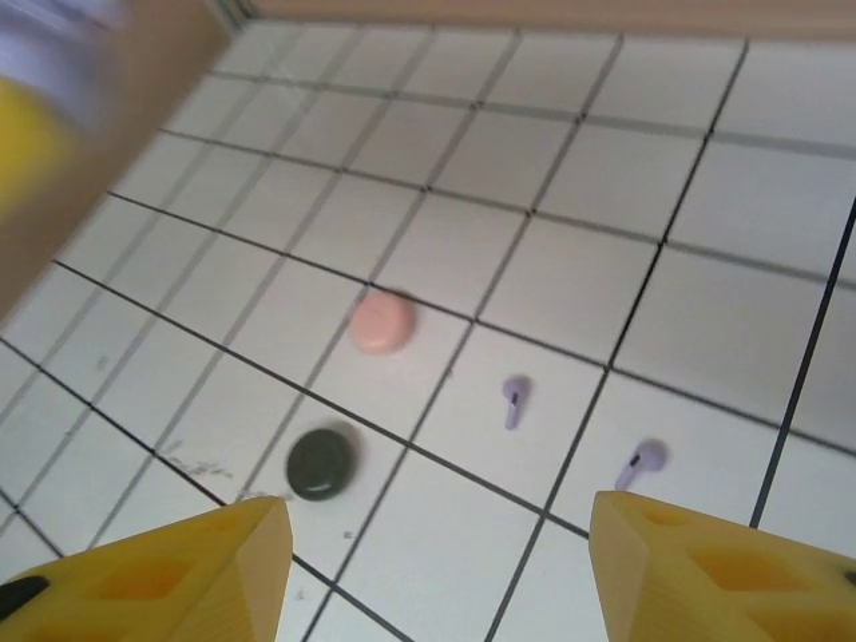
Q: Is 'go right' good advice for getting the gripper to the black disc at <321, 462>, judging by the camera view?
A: no
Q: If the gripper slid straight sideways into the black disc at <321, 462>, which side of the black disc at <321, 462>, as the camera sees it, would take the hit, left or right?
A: right
